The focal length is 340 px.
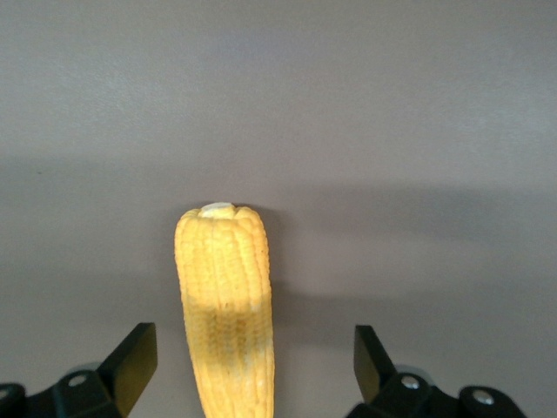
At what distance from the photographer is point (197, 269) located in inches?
6.72

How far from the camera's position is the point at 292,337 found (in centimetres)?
22.4

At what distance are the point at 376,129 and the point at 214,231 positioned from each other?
11.0 cm

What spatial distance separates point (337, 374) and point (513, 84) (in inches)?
8.22

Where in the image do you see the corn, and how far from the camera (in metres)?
(224,295), 0.172 metres

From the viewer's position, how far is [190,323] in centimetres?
18.3

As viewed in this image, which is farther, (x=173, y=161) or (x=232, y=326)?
(x=173, y=161)

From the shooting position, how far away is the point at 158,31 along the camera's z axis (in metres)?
0.190

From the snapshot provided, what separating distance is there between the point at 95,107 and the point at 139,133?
0.099 feet

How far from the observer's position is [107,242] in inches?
8.48

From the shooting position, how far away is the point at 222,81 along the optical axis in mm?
194

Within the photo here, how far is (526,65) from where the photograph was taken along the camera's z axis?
0.614 ft

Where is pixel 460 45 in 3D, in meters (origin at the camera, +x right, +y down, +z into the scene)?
(0.101, -0.092, 0.186)

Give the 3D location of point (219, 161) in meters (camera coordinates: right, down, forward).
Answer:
(-0.037, -0.029, 0.203)

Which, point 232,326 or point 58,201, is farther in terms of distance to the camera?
point 58,201

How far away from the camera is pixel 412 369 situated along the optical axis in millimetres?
225

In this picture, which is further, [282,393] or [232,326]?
[282,393]
